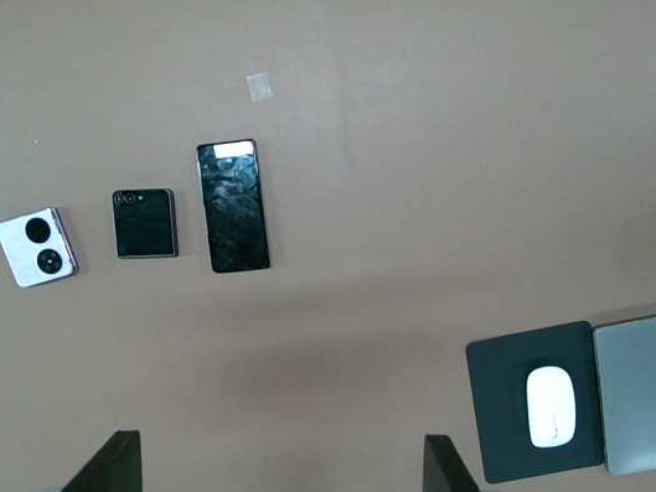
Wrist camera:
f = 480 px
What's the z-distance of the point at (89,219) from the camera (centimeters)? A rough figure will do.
59 centimeters.
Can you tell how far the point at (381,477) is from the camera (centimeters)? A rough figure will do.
64 centimeters.
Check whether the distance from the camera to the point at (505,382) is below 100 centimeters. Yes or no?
Yes.
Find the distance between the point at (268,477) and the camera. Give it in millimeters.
639 millimeters.
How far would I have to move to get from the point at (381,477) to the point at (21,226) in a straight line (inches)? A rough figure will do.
22 inches.
